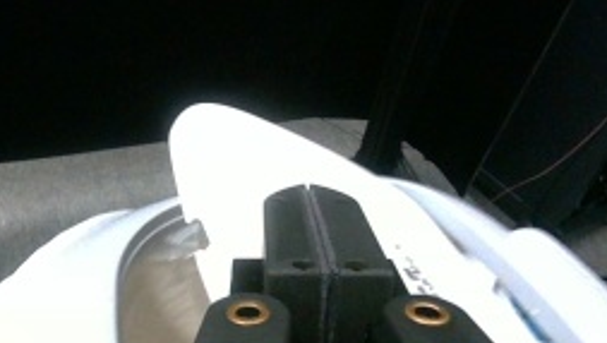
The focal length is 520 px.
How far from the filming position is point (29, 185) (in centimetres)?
141.5

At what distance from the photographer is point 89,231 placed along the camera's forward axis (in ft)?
0.637

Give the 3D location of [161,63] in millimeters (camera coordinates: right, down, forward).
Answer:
(-357, -270, 1300)

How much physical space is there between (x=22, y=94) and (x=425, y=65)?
3.302 ft

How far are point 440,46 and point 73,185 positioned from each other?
1.069 m

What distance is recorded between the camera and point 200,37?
4.274 feet

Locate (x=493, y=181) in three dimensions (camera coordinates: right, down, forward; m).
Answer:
(0.541, 0.031, 1.562)

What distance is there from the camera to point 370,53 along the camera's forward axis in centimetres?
156.7

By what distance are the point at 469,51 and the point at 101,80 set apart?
3.030ft

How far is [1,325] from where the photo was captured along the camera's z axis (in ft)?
0.559

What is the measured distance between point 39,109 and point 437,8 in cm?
99.3

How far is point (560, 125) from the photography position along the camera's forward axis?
1.326m

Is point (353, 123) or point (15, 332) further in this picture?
point (353, 123)

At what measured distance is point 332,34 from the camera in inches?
57.89

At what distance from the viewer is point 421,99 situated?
1.548 meters

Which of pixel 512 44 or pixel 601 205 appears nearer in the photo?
pixel 512 44

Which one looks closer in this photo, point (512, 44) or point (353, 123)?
point (512, 44)
